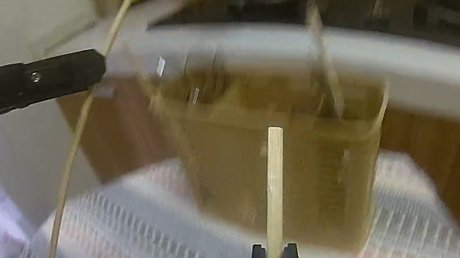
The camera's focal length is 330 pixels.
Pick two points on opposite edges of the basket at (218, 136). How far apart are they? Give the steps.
Real span ≈ 15.0 cm
Edges: (251, 228), (273, 73)
Span in pixels = √((273 - 251)² + (228 - 73)²) = 157 px
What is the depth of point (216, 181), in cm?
29.8
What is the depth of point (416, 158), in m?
0.424
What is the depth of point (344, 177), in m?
0.230
